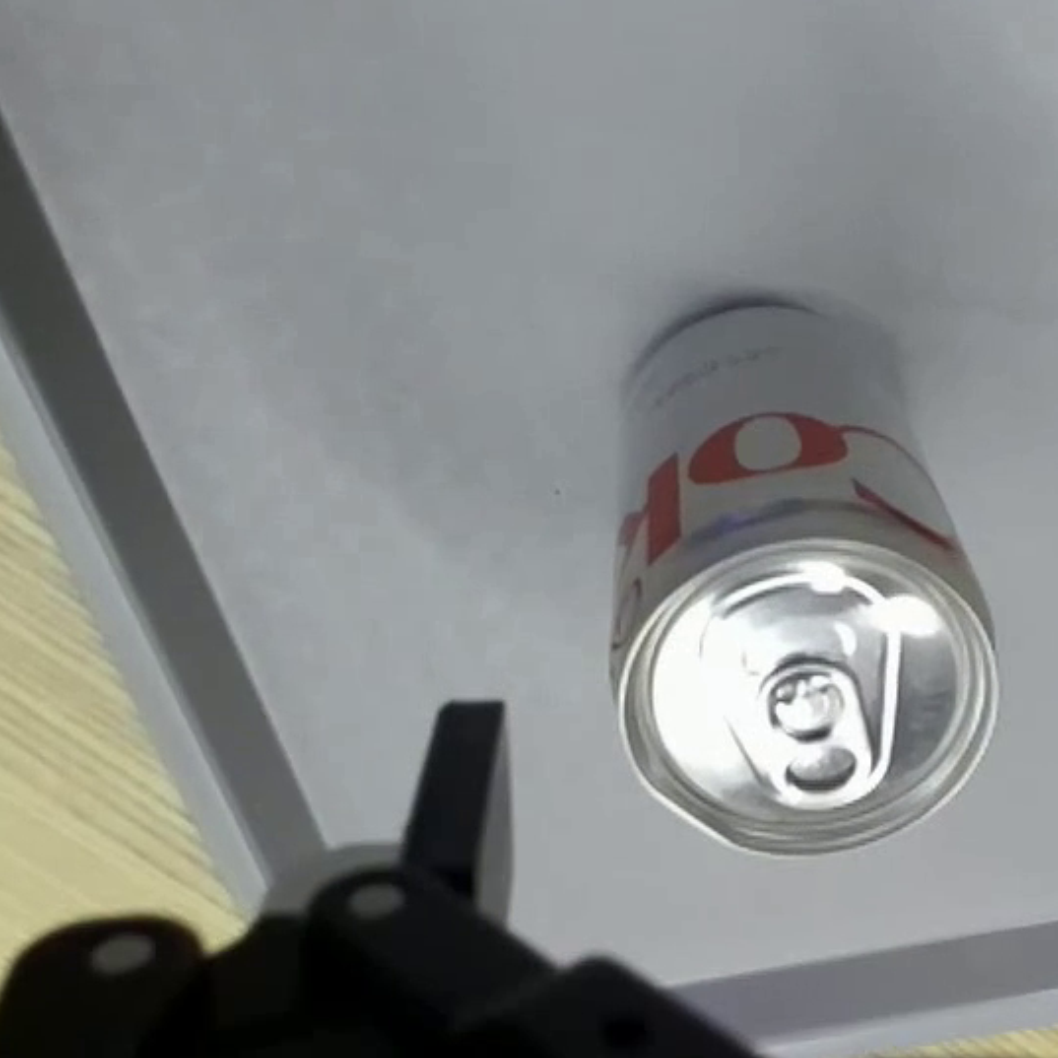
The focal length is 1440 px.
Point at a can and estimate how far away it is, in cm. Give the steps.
Pixel: (800, 611)
Endpoints: (617, 579), (976, 579)
Size in pixels = 976 - 617 = 359 px
Real size: about 5.1 cm
Depth = focal length * real size / size in pixels = 1440 * 5.1 / 359 = 20.5 cm
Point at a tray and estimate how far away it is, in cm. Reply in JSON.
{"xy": [328, 158], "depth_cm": 27.1}
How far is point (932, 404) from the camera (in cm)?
29.3
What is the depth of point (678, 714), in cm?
20.6
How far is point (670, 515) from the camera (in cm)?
21.4
